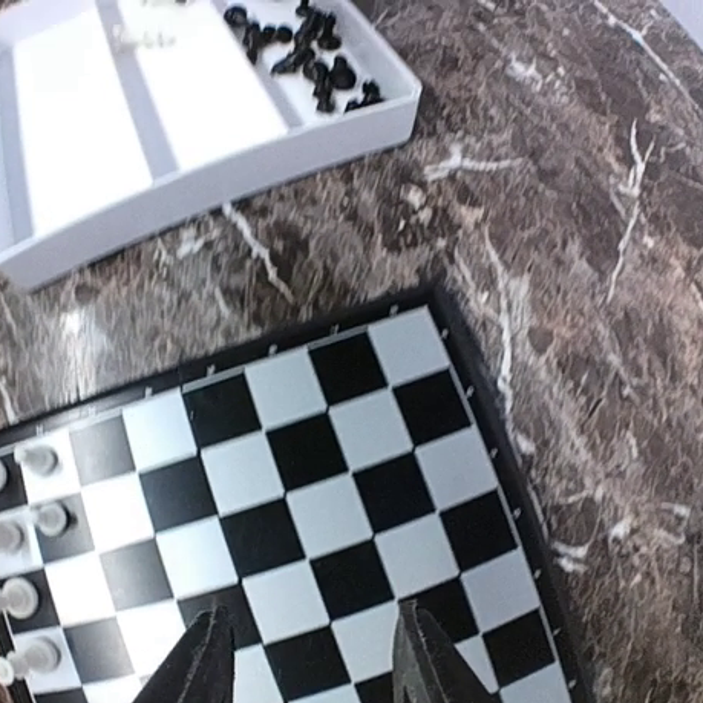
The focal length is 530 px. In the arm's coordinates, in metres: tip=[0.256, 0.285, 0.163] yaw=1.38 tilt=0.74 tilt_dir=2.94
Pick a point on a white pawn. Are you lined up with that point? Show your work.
White pawn: at (42, 657)
Spot straight below the gripper: (312, 572)
Offset right in the picture ≈ -0.130 m
Offset up in the picture ≈ -0.050 m
Picture right, in the arm's axes = (cos(yaw), sin(yaw)) = (cos(1.38), sin(1.38)) = (0.190, 0.982)
Picture up, in the arm's axes = (-sin(yaw), cos(yaw)) = (-0.982, 0.190)
Move = offset right · picture right + offset up · picture up = -0.130 · (0.190, 0.982) + (-0.050) · (-0.982, 0.190) = (0.024, -0.137) m
New position = tip + move = (0.256, 0.285) + (0.024, -0.137) = (0.280, 0.148) m
Distance to move = √(0.024² + (-0.137)²) = 0.139 m
Lined up (within 0.02 m)? 0.139 ≥ 0.02, so no
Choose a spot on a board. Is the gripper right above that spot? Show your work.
Board: at (314, 475)
Spot straight below the gripper: (312, 572)
Offset right in the picture ≈ 0.000 m
Offset up in the picture ≈ 0.045 m
Picture right, in the arm's axes = (cos(yaw), sin(yaw)) = (cos(1.38), sin(1.38)) = (0.190, 0.982)
Picture up, in the arm's axes = (-sin(yaw), cos(yaw)) = (-0.982, 0.190)
Move = offset right · picture right + offset up · picture up = 0.000 · (0.190, 0.982) + 0.045 · (-0.982, 0.190) = (-0.044, 0.009) m
New position = tip + move = (0.256, 0.285) + (-0.044, 0.009) = (0.212, 0.294) m
Distance to move = √((-0.044)² + 0.009²) = 0.045 m
Lined up (within 0.02 m)? 0.045 ≥ 0.02, so no
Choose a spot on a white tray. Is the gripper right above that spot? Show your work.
White tray: at (106, 146)
Spot straight below the gripper: (312, 572)
Offset right in the picture ≈ -0.136 m
Offset up in the picture ≈ 0.255 m
Picture right, in the arm's axes = (cos(yaw), sin(yaw)) = (cos(1.38), sin(1.38)) = (0.190, 0.982)
Picture up, in the arm's axes = (-sin(yaw), cos(yaw)) = (-0.982, 0.190)
Move = offset right · picture right + offset up · picture up = -0.136 · (0.190, 0.982) + 0.255 · (-0.982, 0.190) = (-0.276, -0.085) m
New position = tip + move = (0.256, 0.285) + (-0.276, -0.085) = (-0.020, 0.200) m
Distance to move = √((-0.276)² + (-0.085)²) = 0.289 m
Lined up (within 0.02 m)? 0.289 ≥ 0.02, so no
